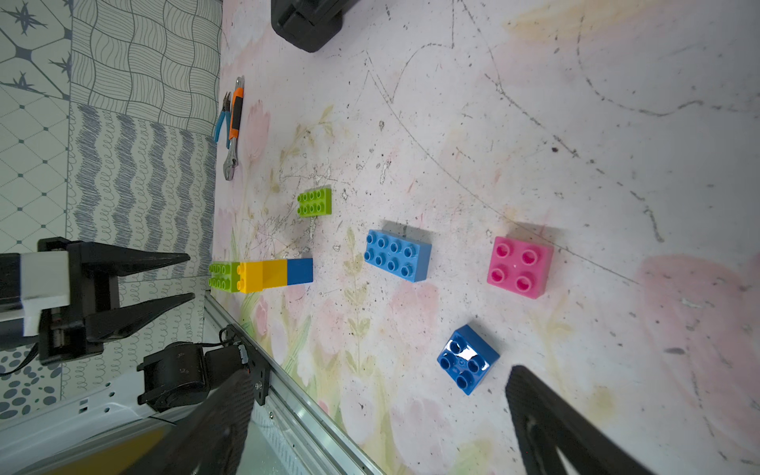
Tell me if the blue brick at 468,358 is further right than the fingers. yes
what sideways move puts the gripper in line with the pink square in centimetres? 9.3cm to the right, approximately.
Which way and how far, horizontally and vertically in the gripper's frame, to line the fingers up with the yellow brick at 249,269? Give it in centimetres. Move 14.5cm to the left and 8.0cm down.
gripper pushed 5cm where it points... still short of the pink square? yes
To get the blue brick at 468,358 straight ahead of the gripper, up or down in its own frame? It's down.
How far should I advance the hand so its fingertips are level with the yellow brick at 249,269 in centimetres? 18.6cm.
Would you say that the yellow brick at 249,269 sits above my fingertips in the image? Yes.
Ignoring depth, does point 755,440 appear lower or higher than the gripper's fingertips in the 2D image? In the 2D image, point 755,440 appears lower than the gripper's fingertips.
